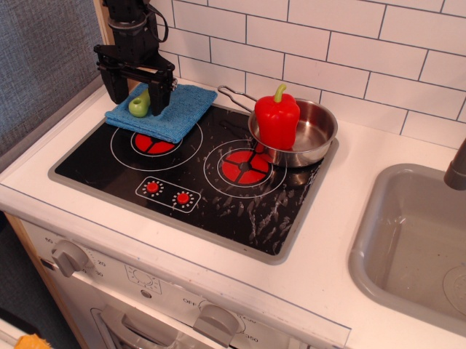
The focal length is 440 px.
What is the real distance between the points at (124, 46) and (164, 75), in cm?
5.3
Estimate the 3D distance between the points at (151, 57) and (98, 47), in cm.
6.7
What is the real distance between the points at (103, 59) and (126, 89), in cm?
5.1
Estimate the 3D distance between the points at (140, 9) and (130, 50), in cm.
4.4
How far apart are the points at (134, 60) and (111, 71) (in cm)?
4.3
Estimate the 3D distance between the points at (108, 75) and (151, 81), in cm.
5.6
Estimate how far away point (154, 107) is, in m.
0.52
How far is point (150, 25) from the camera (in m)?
0.49
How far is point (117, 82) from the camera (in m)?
0.53
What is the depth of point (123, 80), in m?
0.54
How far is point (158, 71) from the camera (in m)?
0.50
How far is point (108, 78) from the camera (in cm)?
51.7
